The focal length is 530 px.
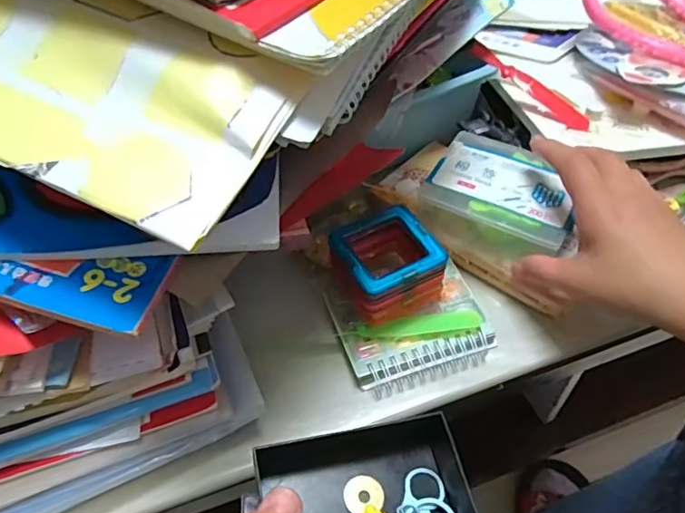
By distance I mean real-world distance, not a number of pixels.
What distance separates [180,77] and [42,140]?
0.213ft

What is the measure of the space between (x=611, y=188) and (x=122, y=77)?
29.2 cm

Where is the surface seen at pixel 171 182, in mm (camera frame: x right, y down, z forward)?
(-72, -31, 223)

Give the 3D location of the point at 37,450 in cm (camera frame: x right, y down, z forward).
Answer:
(-17.8, 11.4, 30.7)

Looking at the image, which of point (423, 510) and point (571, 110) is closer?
point (423, 510)

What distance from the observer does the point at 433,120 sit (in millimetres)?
472

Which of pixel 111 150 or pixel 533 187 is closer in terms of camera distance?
pixel 111 150

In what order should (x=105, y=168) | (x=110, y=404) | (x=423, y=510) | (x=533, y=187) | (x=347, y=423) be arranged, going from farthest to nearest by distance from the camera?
(x=533, y=187), (x=347, y=423), (x=110, y=404), (x=423, y=510), (x=105, y=168)

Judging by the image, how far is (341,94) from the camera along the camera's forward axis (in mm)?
259

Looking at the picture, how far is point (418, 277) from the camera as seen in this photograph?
1.188 ft

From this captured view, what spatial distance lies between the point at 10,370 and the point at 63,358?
0.026 metres

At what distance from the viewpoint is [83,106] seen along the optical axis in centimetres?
23.9

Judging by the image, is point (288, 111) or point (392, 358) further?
point (392, 358)

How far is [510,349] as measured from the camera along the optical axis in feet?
1.284

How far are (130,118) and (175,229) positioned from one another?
0.062 metres

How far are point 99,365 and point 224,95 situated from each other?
16.8 centimetres

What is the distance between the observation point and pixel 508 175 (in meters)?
0.409

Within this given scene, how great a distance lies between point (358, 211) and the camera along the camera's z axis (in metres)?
0.448

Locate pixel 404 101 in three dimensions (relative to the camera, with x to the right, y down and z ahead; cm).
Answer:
(5.0, -12.6, 43.5)

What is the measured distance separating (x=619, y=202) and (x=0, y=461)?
400mm

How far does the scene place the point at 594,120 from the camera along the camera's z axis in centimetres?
45.6

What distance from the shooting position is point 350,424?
0.356m

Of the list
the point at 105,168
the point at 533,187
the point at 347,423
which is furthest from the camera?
the point at 533,187
